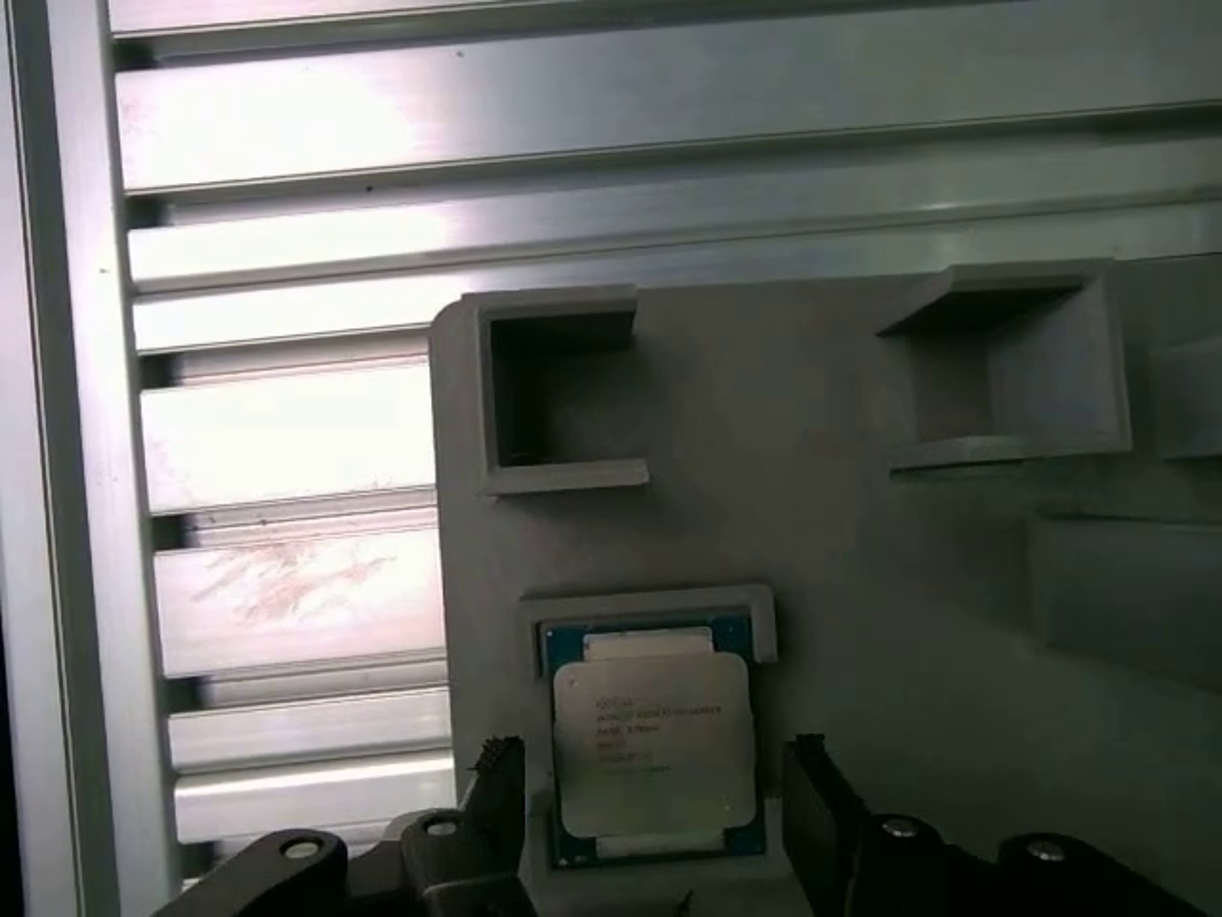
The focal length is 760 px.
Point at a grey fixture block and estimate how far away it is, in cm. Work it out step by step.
Location: (1016, 358)
Edges: (909, 370), (1122, 352)
Apparent size = sqrt((1122 - 909)^2 + (370 - 352)^2) = 214 px
Physical size ≈ 4.6 cm
Distance from the camera = focal length * physical size / apparent size = 760 * 4.6 / 214 = 16.3 cm
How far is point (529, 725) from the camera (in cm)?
17.5
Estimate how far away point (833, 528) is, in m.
0.182
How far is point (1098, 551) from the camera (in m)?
0.160
